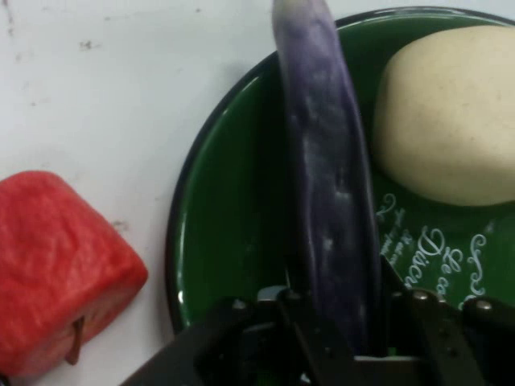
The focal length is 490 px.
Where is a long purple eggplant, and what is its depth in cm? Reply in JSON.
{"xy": [330, 201], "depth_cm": 15.9}
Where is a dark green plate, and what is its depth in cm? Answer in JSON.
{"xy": [218, 233], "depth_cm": 21.2}
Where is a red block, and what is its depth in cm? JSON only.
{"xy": [56, 265], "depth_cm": 17.2}
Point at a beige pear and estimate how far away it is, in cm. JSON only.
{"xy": [451, 121], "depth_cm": 18.3}
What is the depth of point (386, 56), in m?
0.233
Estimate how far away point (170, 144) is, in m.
0.241
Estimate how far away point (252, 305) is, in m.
0.134
